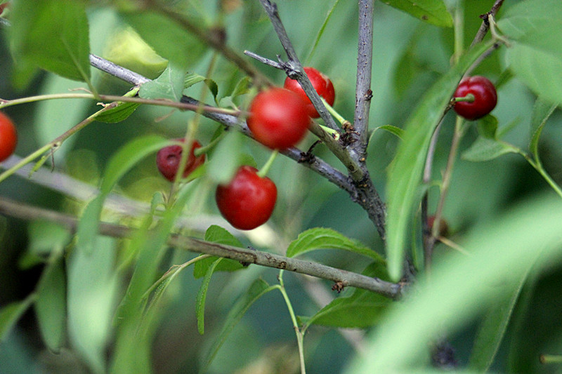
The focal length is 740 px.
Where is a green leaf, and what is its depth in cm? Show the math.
Position in the image: (416, 159)
Endpoints: (390, 277), (477, 45)
Apparent size = sqrt((477 - 390)**2 + (277 - 45)**2) = 248 px
Actual size ~ 4.5 cm
Depth = focal length * actual size / apparent size = 740 * 4.5 / 248 = 13.4 cm
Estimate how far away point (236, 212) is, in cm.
17.1
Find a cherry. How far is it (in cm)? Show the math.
Position in the image: (246, 198)
Endpoints: (230, 224), (260, 177)
Apparent size = sqrt((260 - 230)**2 + (224 - 177)**2) = 56 px
Actual size ~ 1.3 cm
Depth = focal length * actual size / apparent size = 740 * 1.3 / 56 = 17.2 cm
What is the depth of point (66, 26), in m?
0.143
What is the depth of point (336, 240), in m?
0.195
